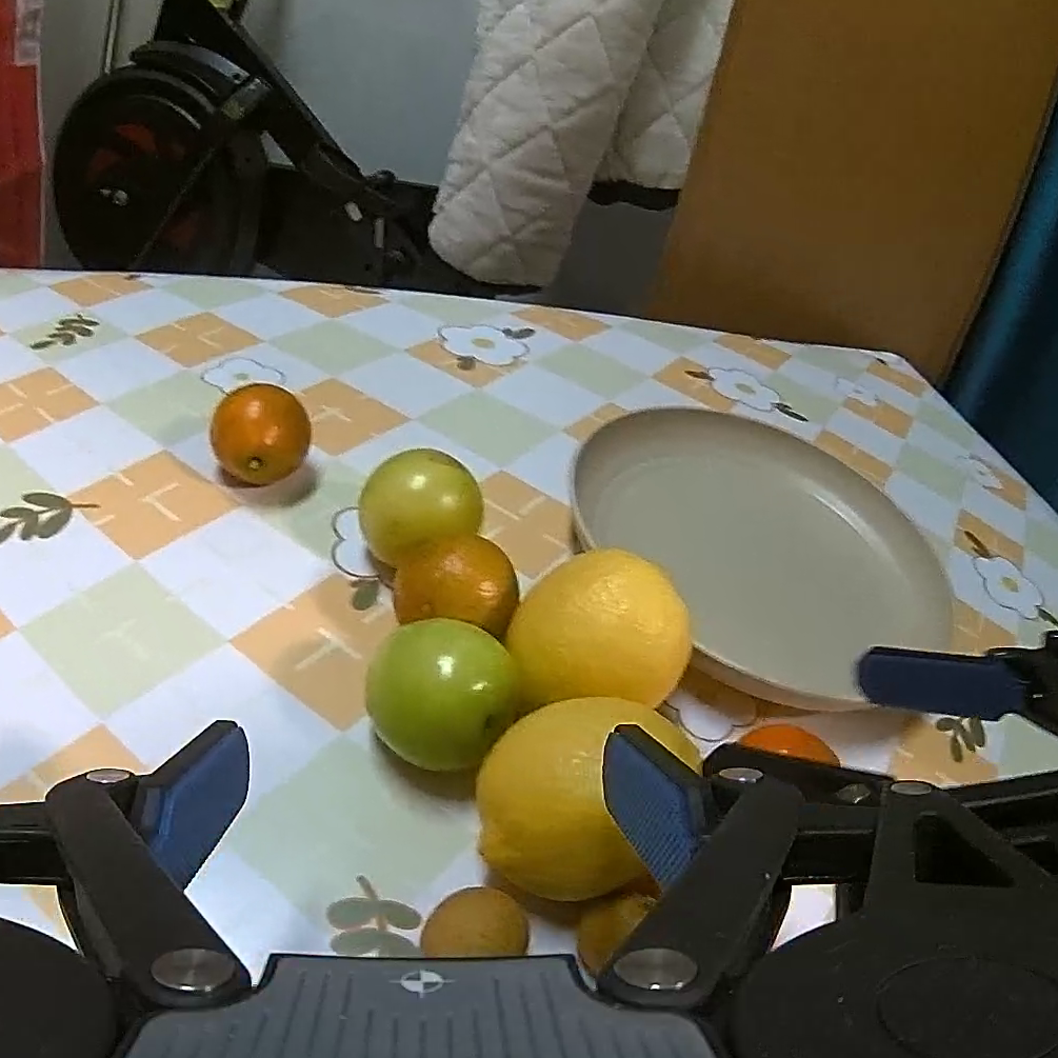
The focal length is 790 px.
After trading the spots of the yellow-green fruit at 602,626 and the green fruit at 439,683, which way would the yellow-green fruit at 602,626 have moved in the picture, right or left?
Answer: left
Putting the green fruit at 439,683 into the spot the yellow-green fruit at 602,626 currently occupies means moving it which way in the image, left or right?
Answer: right
